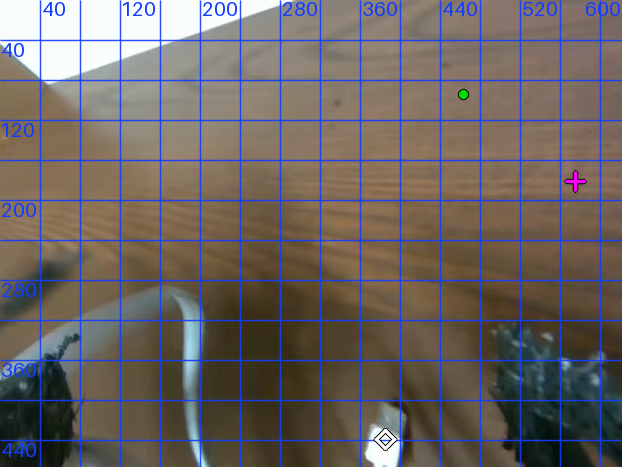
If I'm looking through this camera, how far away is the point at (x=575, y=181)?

about 9.4 inches

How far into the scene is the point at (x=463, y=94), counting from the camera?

about 12.0 inches

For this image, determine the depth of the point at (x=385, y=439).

about 8.2 inches

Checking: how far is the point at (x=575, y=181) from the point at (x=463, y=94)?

about 4.0 inches

